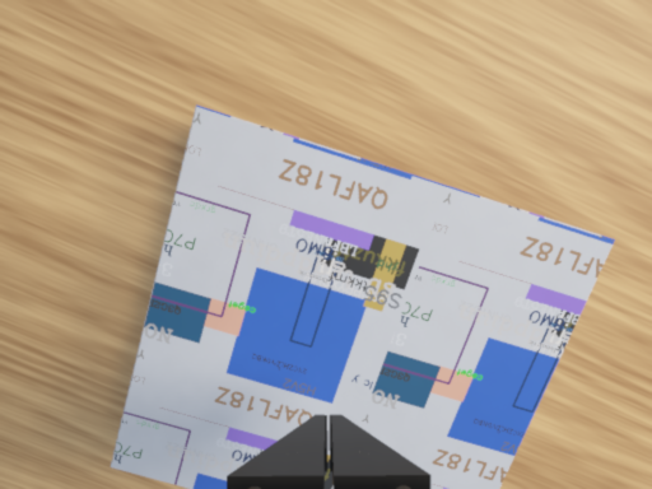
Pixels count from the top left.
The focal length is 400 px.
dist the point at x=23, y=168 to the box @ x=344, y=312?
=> about 20.4cm
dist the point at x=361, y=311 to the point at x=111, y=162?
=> about 16.6cm
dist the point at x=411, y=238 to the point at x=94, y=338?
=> about 20.6cm
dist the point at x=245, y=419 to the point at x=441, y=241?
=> about 14.2cm
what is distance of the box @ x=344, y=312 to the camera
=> about 20.5cm
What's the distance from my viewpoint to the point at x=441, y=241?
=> about 19.7cm
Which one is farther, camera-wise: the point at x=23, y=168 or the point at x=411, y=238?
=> the point at x=23, y=168
